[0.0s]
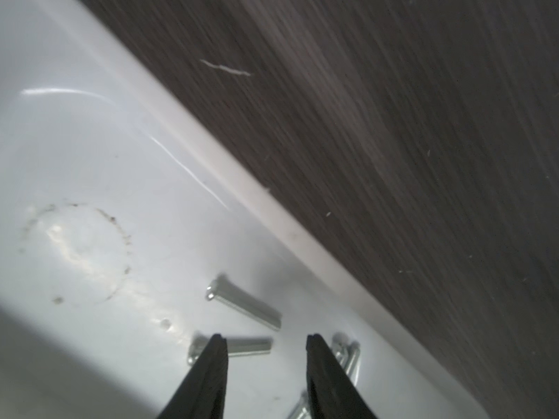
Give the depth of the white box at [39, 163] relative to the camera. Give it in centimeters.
10.1 centimetres
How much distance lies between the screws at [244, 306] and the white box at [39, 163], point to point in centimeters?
11.2 centimetres
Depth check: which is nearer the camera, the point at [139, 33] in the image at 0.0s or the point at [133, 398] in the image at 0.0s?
the point at [139, 33] in the image at 0.0s
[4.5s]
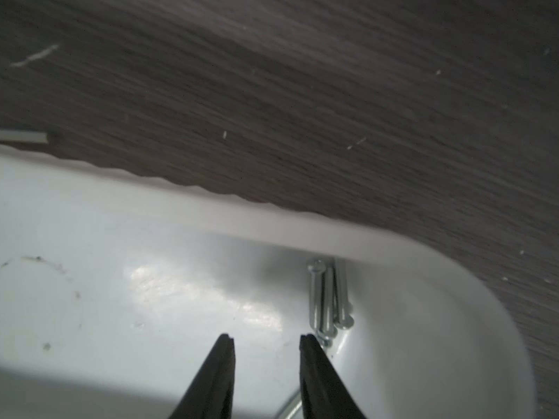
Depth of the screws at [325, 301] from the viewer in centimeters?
10.9 centimetres
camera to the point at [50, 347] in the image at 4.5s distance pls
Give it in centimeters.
11.8 centimetres
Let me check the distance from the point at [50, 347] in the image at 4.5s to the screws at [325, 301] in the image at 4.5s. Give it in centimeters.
14.2 centimetres
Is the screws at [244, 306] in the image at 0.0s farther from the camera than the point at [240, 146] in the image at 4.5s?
yes
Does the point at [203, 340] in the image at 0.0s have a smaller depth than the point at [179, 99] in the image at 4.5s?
no
